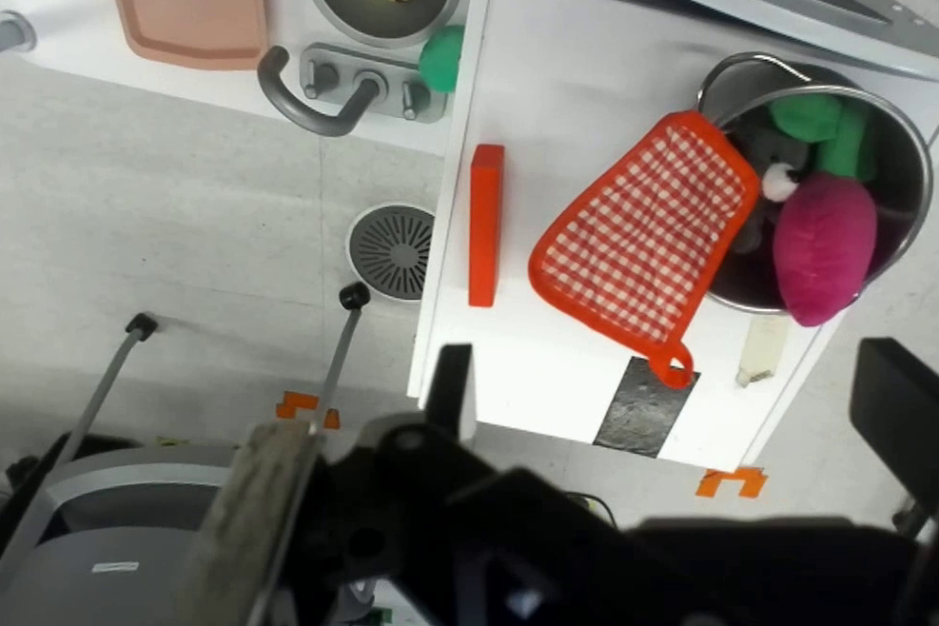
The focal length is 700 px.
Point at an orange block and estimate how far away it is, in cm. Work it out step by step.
Pixel: (486, 225)
Endpoints: (480, 307), (488, 144)
Size in pixels = √((488 - 480)² + (307 - 144)²) = 163 px
Actual size ≈ 9.3 cm
Depth = focal length · actual size / size in pixels = 700 · 9.3 / 163 = 39.9 cm
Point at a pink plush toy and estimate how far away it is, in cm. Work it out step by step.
Pixel: (826, 241)
Endpoints: (807, 327), (838, 177)
Size in pixels = √((838 - 807)² + (327 - 177)²) = 153 px
Actual size ≈ 7.4 cm
Depth = focal length · actual size / size in pixels = 700 · 7.4 / 153 = 33.9 cm
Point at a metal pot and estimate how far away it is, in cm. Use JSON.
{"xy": [902, 175], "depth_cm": 33.5}
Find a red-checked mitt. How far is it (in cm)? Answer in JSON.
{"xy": [646, 237], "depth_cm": 33.1}
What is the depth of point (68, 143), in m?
1.372
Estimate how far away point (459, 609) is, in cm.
9.9
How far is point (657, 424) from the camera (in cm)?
47.8
